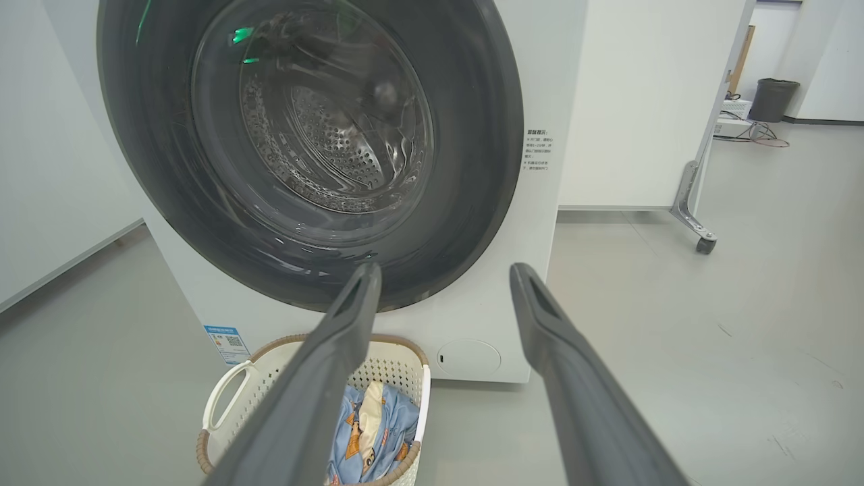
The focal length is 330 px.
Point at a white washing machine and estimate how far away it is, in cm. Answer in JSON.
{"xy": [337, 129], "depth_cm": 43.2}
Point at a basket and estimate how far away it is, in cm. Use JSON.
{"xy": [394, 365], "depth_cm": 54.1}
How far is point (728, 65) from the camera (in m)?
0.809
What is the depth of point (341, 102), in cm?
41.0
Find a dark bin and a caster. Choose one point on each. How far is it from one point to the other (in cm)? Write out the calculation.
Dark bin: pixel (775, 90), depth: about 221.7 cm
Caster: pixel (706, 244), depth: about 91.2 cm
Offset in the image plane: about 197.9 cm
Depth offset = 221.7 - 91.2 = 130.5 cm
Total distance = sqrt(offset in the image plane^2 + depth offset^2) = sqrt(197.9^2 + 130.5^2) = 237.1 cm
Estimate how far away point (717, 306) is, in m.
0.743
